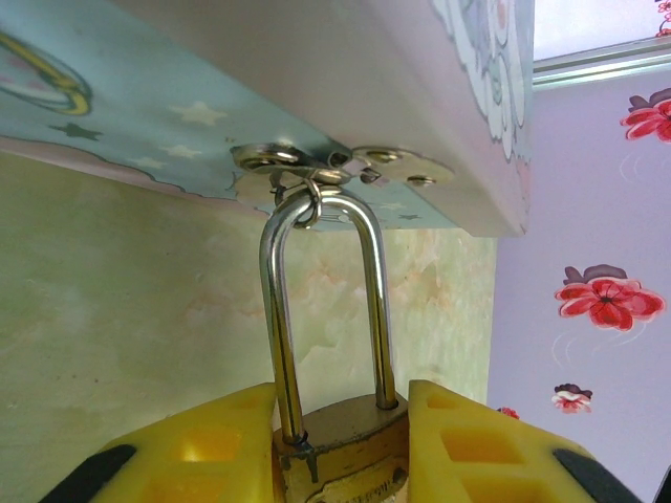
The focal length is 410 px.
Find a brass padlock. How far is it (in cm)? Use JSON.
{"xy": [343, 453], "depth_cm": 7.5}
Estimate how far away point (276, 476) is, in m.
0.08
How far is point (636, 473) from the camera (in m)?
0.48
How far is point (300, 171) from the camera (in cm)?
7.2
